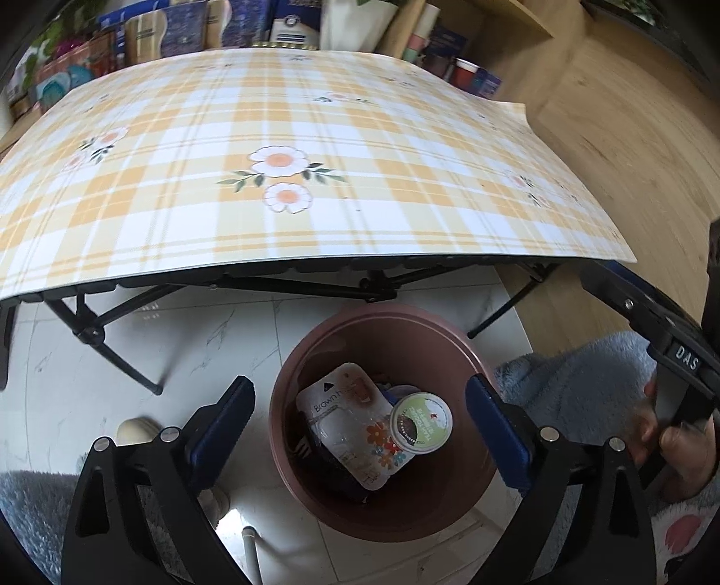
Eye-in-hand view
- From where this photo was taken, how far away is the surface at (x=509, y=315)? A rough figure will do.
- 849 millimeters
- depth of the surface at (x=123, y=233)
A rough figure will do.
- 101 millimeters
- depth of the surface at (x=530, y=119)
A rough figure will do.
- 634 millimeters
